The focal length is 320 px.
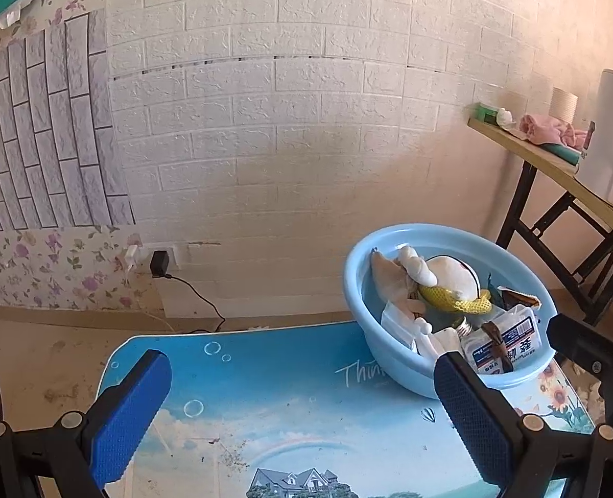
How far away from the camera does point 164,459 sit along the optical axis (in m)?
0.225

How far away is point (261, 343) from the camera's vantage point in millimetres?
357

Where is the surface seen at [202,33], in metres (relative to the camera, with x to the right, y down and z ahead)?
(-0.219, -0.463, 0.529)

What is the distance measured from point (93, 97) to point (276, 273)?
2.319 feet

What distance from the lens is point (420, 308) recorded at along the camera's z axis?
33.1 cm

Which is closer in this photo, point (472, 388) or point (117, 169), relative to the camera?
point (472, 388)

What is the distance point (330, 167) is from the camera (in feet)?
2.450

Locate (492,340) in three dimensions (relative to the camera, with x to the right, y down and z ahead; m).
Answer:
(0.172, 0.082, 0.243)

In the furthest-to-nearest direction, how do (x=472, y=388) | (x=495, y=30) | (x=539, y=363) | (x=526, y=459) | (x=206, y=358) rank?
(x=495, y=30) → (x=206, y=358) → (x=539, y=363) → (x=472, y=388) → (x=526, y=459)

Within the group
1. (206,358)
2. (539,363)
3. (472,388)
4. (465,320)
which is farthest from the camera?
(206,358)

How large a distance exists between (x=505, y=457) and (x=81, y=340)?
1287 millimetres

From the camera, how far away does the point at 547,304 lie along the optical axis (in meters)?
0.283

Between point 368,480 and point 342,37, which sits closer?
point 368,480

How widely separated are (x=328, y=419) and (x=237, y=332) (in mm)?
155

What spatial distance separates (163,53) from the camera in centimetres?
53.9

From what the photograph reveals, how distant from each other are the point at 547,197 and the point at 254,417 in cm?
108.1

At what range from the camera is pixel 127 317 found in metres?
0.969

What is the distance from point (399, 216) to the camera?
845mm

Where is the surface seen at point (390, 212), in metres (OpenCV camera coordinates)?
(0.228, -0.100, 0.835)

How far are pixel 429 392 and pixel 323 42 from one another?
26.15 inches

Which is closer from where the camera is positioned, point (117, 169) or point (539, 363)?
point (539, 363)

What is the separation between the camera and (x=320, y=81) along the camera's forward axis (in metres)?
0.624

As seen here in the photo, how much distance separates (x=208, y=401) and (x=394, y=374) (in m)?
0.194
